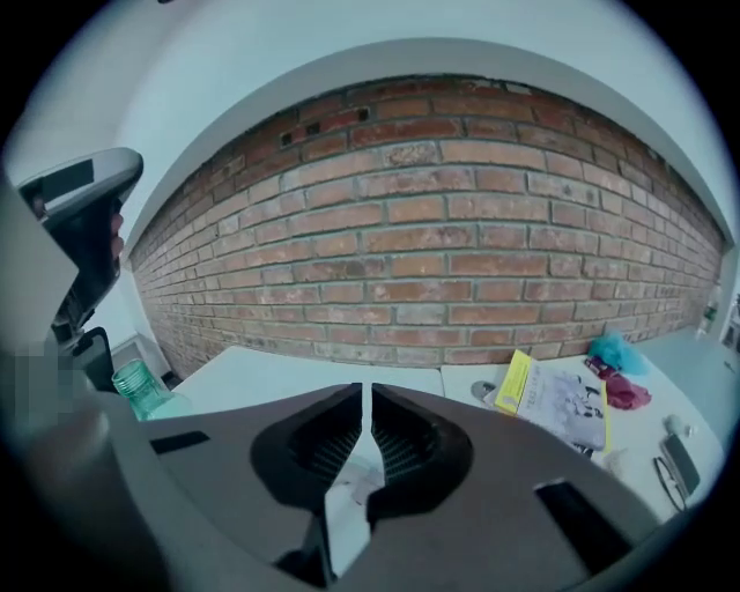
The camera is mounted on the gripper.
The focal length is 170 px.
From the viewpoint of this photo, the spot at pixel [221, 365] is 19.4 inches away.
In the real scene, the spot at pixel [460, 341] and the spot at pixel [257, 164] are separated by 27.4 inches, point to point.
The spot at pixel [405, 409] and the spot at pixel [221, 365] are 27.4 inches apart.
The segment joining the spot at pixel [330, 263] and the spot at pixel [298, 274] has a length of 3.8 inches.
